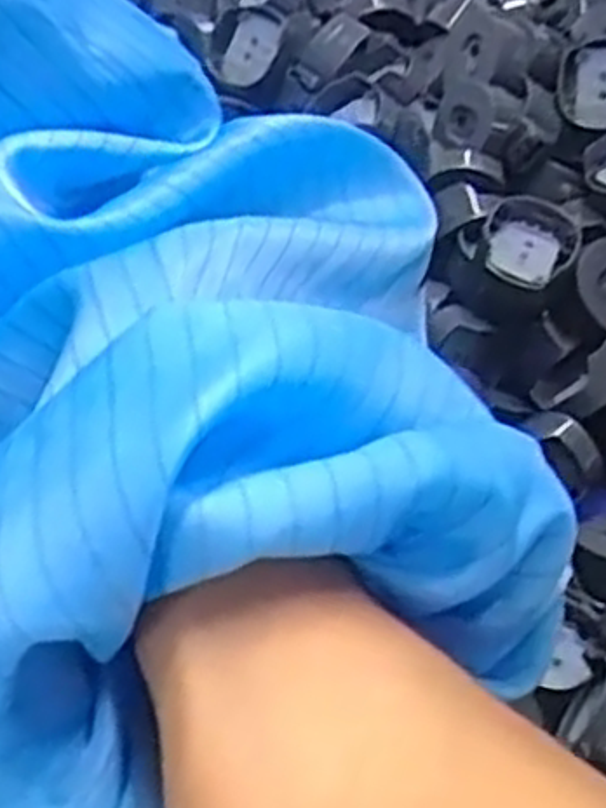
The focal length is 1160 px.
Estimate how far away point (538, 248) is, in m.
0.30
